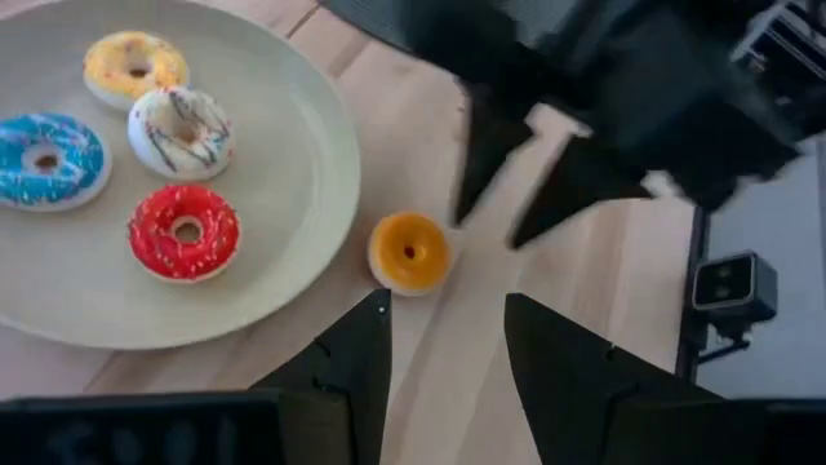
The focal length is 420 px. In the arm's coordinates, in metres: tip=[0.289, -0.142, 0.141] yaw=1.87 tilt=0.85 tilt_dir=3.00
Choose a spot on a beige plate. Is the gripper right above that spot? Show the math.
Beige plate: at (311, 118)
Going straight down, the gripper lands at: (327, 363)
Offset right in the image ≈ -0.023 m
Offset up in the image ≈ 0.148 m
Image right, in the arm's axes = (cos(yaw), sin(yaw)) = (cos(1.87), sin(1.87)) = (-0.295, 0.956)
Image up, in the arm's axes = (-sin(yaw), cos(yaw)) = (-0.956, -0.295)
Move = offset right · image right + offset up · image up = -0.023 · (-0.295, 0.956) + 0.148 · (-0.956, -0.295) = (-0.135, -0.066) m
New position = tip + move = (0.289, -0.142) + (-0.135, -0.066) = (0.154, -0.208) m
Length of the move = √((-0.135)² + (-0.066)²) = 0.150 m
Lined up (within 0.02 m)? 0.150 ≥ 0.02, so no
